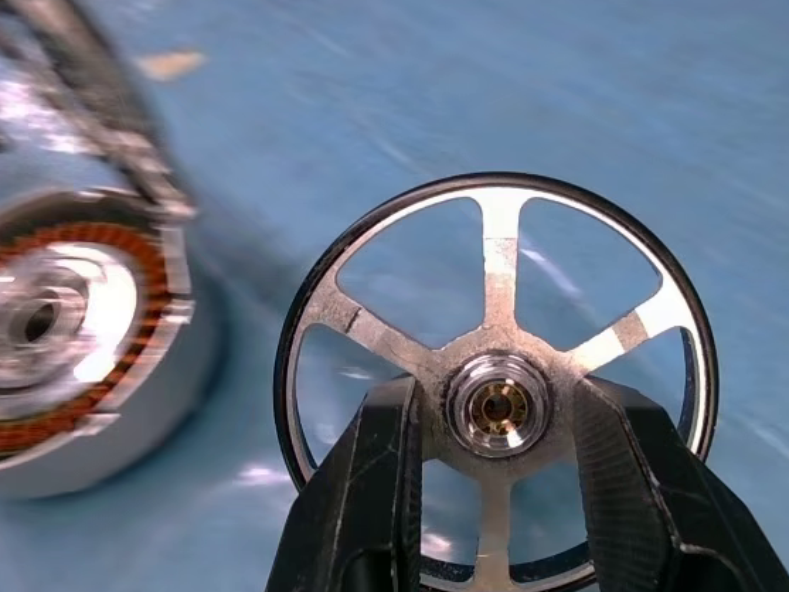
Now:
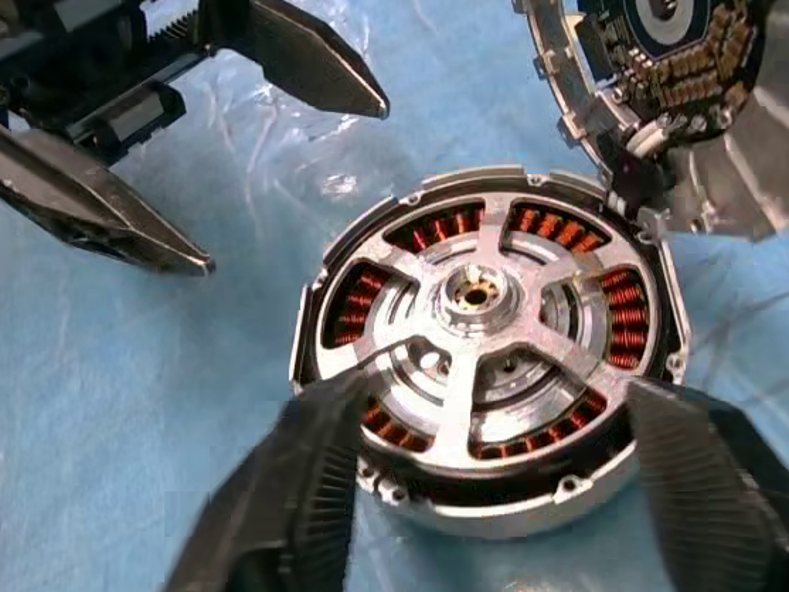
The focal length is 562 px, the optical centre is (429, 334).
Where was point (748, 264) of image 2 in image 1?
[308, 223]
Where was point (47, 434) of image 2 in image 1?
out of view
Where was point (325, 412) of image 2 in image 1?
on the gripper
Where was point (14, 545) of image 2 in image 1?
out of view
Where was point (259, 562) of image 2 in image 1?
on the gripper
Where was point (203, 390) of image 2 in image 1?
out of view
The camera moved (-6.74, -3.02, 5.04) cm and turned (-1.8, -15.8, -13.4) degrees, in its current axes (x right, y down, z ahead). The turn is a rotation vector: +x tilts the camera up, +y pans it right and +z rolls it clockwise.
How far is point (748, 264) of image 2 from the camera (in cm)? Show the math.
Match in image 1: (308, 223)
Lens distortion: small
Corrected for the turn = (308, 223) rotated by (1.8, 15.8, 13.4) degrees = (494, 199)
Parallax in x = 494 - 748 = -254 px
Pixels from centre = 494 - 429 = 65 px
Depth = (focal length * move right - pixels from centre * move ahead) / parallax = (562 * (-6.74) - 65 * 5.04) / (-254) = (-3787.88 - 327.6) / (-254) = -4115.48 / (-254) = 16.2 cm
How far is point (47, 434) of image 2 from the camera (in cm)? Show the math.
Match in image 1: out of view, so can't triangulate
Depth by eye: about 18.4 cm
